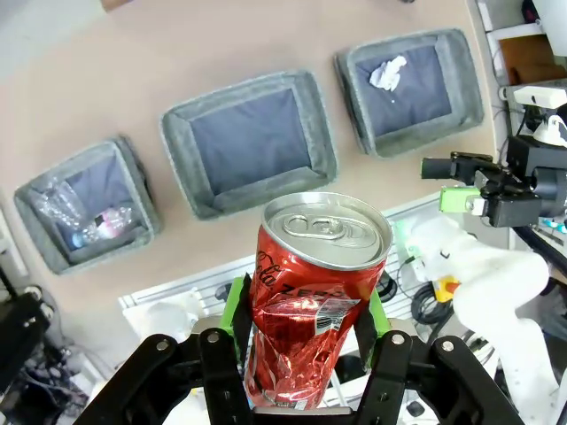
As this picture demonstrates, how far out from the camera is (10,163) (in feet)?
1.786

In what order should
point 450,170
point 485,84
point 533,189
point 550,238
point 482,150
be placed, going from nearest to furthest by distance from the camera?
point 533,189
point 450,170
point 485,84
point 482,150
point 550,238

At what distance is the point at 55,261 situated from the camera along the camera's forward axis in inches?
22.90

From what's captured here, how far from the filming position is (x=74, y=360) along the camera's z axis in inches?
68.86

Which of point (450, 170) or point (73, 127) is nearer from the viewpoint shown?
point (450, 170)

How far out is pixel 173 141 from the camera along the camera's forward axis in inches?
22.48

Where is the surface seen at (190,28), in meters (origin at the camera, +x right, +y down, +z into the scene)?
(-0.183, -0.359, 0.526)

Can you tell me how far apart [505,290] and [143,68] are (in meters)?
0.843

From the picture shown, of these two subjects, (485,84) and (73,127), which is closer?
(73,127)

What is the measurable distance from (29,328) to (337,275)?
1.959 meters

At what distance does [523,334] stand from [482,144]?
1.488ft

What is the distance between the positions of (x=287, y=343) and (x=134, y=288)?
2.208ft

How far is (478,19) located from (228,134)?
1.765 m

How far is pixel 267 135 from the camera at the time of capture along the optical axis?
61.0cm

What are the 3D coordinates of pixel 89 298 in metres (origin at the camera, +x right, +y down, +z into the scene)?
(-0.493, 0.206, 0.680)

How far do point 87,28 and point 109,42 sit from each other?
0.226 feet

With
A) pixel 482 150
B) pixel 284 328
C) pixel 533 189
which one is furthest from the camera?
pixel 482 150

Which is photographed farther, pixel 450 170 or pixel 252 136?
pixel 252 136

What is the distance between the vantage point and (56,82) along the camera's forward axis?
0.512 metres

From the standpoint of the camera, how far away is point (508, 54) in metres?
1.402

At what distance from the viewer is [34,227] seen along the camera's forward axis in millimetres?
540

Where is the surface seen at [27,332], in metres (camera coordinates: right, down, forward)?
(-1.416, 0.637, 1.263)

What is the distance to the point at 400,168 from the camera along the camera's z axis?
671mm
